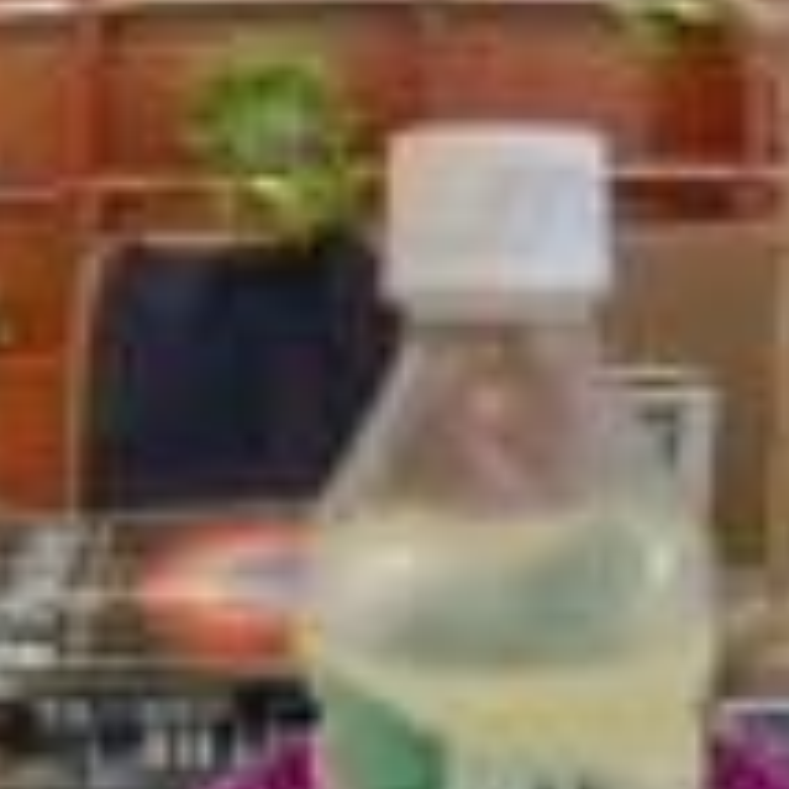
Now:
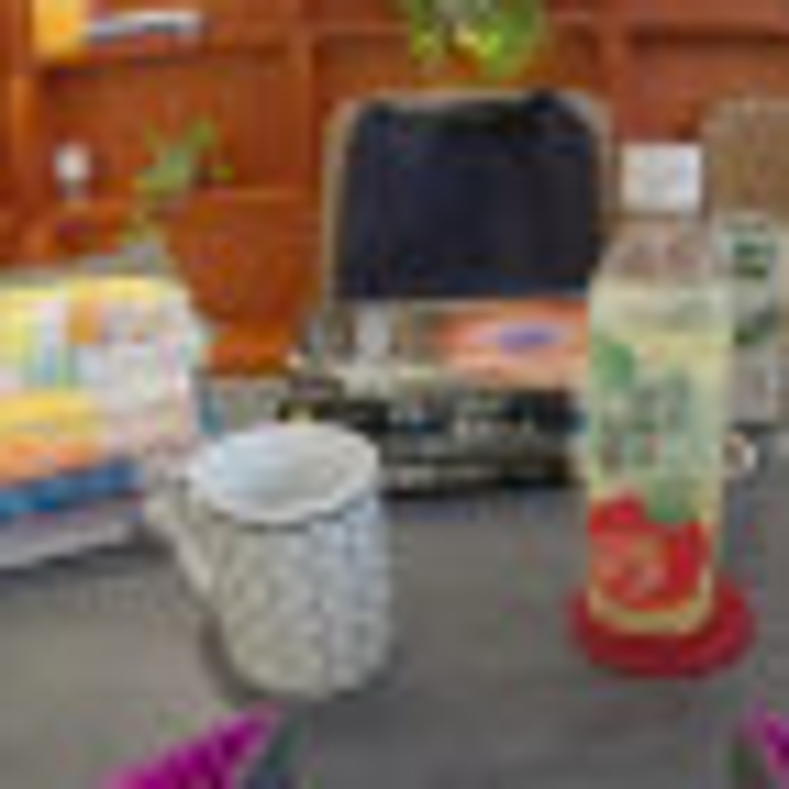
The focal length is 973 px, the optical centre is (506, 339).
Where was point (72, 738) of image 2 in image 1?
out of view
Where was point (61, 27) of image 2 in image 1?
out of view
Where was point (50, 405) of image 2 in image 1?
out of view
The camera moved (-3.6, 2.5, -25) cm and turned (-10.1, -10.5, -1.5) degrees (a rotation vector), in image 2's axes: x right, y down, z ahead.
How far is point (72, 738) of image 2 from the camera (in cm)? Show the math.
In image 1: out of view, so can't triangulate
Depth ~ 35.5 cm
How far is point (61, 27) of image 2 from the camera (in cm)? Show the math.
In image 1: out of view, so can't triangulate
Depth ~ 235.2 cm
